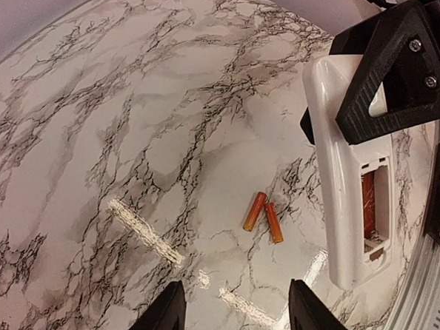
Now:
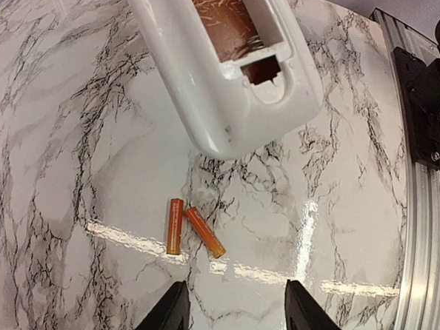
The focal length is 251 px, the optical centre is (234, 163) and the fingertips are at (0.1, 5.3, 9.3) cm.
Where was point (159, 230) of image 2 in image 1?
[241, 210]
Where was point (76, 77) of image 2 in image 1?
[205, 75]
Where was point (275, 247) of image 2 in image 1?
[314, 251]
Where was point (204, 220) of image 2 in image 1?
[275, 215]
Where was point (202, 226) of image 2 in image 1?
[274, 218]
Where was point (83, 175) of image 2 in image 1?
[195, 150]
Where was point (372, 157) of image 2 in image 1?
[396, 217]
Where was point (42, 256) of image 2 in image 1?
[137, 195]
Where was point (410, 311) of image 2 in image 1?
out of view
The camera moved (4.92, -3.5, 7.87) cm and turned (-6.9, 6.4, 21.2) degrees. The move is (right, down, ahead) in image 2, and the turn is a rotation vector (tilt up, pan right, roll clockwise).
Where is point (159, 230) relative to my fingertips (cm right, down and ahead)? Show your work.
Same point in image 1: (241, 210)
Lens distortion: too large to triangulate
Estimated depth ≈ 18.5 cm
Right of the camera ≈ -5.8 cm
Down from the camera ≈ 5.2 cm
From the fingertips = (right, down, depth) - fingertips = (-5.8, 5.2, 18.5) - (0.1, 5.3, 9.3) = (-5.9, -0.1, 9.2) cm
Between the fingers? no
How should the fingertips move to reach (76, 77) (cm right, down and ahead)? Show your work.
Same point in image 1: (205, 75)
Lens distortion: too large to triangulate
Estimated depth ≈ 22.3 cm
Right of the camera ≈ -17.0 cm
Down from the camera ≈ -9.3 cm
From the fingertips = (right, down, depth) - fingertips = (-17.0, -9.3, 22.3) - (0.1, 5.3, 9.3) = (-17.1, -14.6, 13.0) cm
Between the fingers? no
